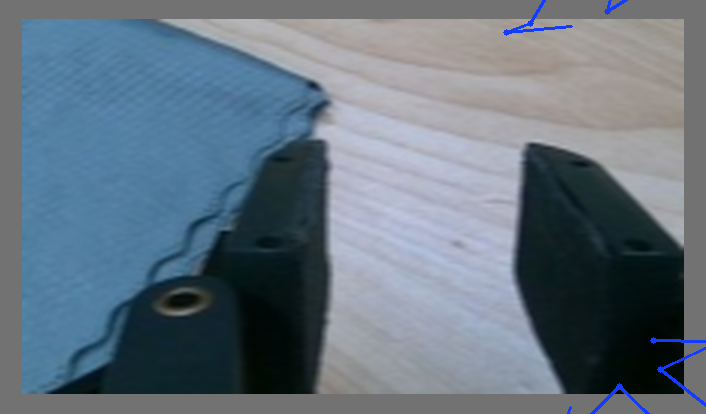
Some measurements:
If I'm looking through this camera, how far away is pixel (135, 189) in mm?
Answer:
182
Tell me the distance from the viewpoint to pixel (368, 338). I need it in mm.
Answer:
153
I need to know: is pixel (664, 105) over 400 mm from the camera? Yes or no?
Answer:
no
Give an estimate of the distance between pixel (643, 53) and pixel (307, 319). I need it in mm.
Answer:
153
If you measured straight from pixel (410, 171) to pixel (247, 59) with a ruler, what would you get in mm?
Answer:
61
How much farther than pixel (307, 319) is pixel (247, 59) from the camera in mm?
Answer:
116
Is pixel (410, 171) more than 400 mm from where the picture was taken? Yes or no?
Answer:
no
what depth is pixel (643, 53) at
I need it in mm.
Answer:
188
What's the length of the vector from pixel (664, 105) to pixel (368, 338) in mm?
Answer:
103
